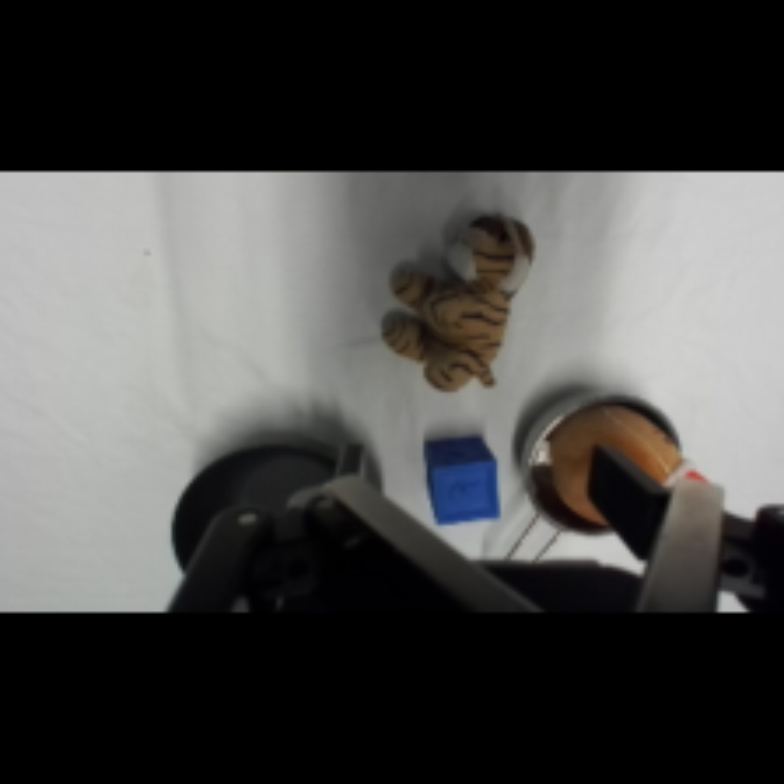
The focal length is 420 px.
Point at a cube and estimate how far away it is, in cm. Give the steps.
Position in the image: (460, 477)
Endpoints: (458, 440), (466, 520)
Size in pixels = sqrt((466 - 458)**2 + (520 - 440)**2) = 80 px
Real size ~ 7.1 cm
Distance = focal length * real size / size in pixels = 420 * 7.1 / 80 = 37.3 cm
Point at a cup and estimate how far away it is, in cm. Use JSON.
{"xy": [572, 456], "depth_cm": 35.7}
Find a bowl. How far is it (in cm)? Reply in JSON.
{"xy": [253, 491], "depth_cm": 40.4}
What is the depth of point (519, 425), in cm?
40.1
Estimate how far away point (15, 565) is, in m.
0.415
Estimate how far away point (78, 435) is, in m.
0.379
